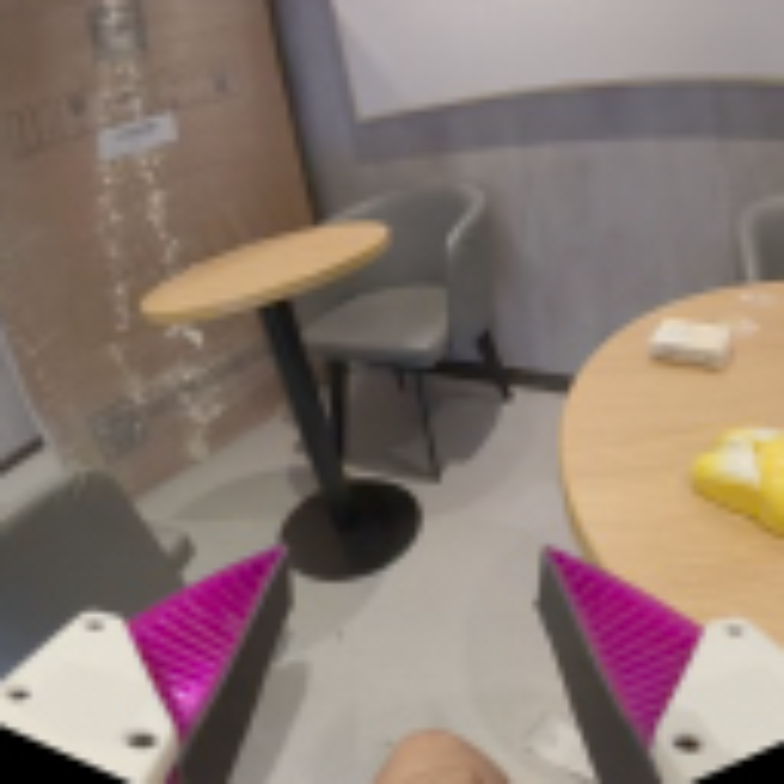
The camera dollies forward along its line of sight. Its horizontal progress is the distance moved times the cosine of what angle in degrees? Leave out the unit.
28
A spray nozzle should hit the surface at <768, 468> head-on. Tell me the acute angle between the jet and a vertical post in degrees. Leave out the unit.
17
